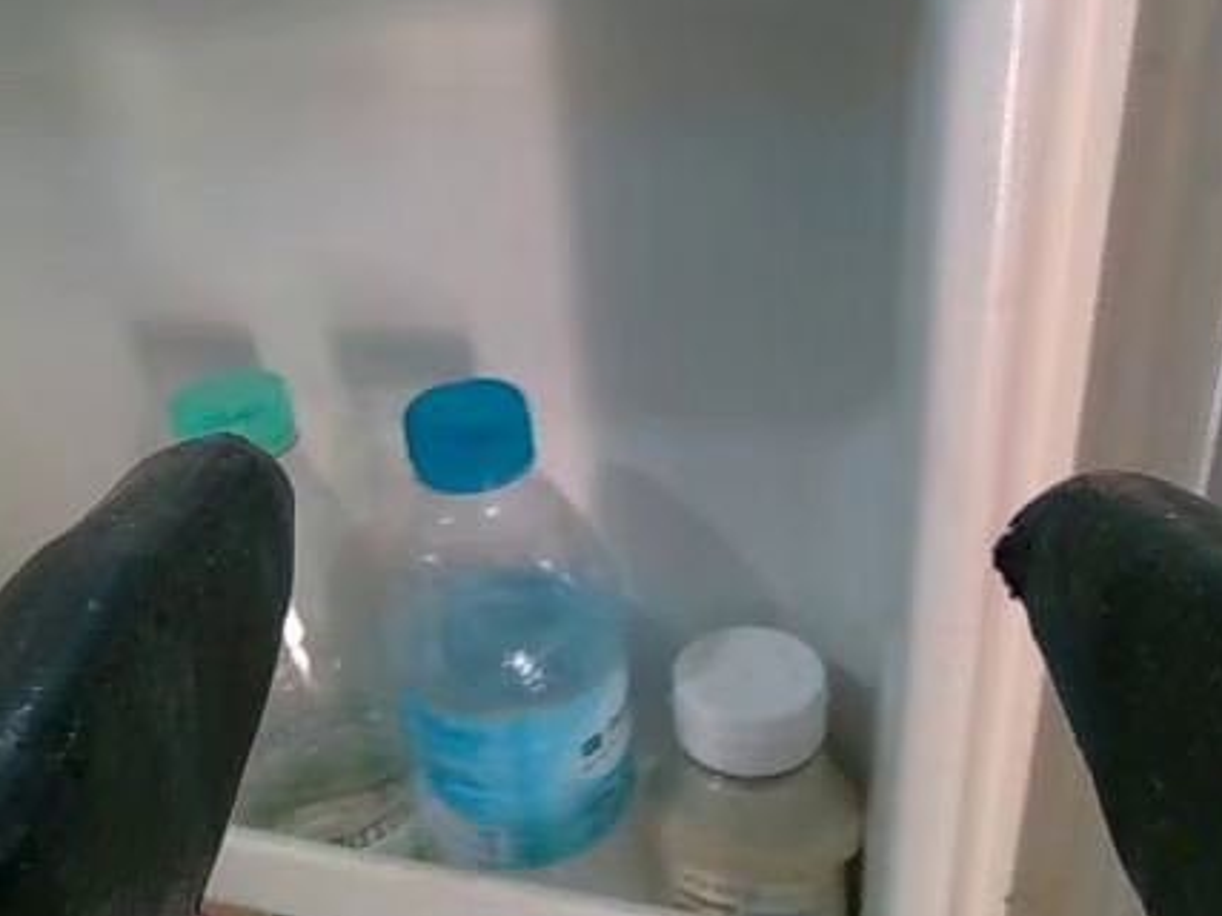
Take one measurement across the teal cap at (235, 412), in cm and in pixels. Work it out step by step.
Actual span ≈ 2.9 cm
Edges: (173, 412), (293, 412)
Span in pixels = 293 - 173 = 120 px
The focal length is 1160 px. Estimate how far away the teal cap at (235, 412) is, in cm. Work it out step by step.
Distance = focal length * actual span / span in pixels = 1160 * 2.9 / 120 = 28.0 cm
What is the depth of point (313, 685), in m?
0.325
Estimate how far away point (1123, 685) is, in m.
0.086
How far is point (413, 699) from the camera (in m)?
0.291
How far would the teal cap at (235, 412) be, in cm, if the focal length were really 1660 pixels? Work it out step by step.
Distance = focal length * actual span / span in pixels = 1660 * 2.9 / 120 = 40.1 cm
